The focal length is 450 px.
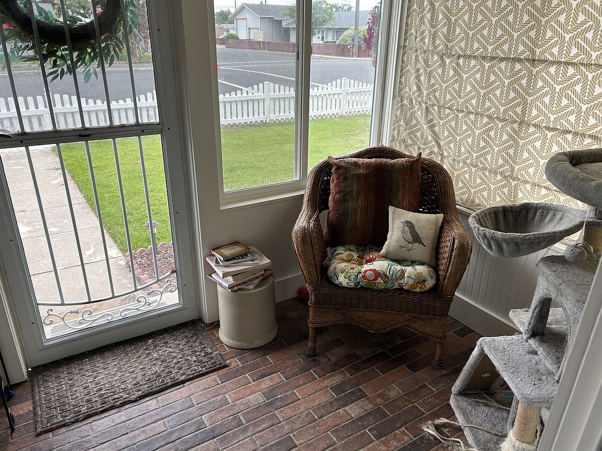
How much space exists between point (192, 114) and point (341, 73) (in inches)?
40.0

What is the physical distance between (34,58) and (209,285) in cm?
137

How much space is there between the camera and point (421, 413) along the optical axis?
2.00 m

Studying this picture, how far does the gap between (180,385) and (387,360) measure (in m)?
1.05

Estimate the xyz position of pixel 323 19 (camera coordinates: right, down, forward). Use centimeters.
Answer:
(13, -116, 252)

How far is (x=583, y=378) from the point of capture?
0.54 m

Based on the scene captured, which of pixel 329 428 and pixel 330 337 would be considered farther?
pixel 330 337

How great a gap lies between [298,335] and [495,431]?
109cm

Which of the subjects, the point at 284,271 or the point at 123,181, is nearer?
the point at 123,181

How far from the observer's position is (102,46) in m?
1.99

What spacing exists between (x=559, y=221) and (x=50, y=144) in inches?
82.5

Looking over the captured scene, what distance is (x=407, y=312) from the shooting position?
217cm

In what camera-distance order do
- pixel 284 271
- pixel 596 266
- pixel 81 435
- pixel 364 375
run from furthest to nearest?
pixel 284 271 → pixel 364 375 → pixel 81 435 → pixel 596 266

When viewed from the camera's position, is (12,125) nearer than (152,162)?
Yes

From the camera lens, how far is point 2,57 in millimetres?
1803

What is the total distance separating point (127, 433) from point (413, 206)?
5.70ft

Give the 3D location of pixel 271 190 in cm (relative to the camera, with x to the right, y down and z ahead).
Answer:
(-18, -21, 268)

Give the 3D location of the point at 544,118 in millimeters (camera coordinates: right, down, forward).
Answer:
(1128, -496, 2074)

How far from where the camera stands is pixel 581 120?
1926 mm

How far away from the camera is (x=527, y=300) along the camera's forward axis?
7.41ft

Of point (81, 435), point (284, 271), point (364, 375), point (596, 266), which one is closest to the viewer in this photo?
point (596, 266)

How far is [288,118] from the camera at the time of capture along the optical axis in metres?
2.59

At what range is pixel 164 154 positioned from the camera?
2289 millimetres
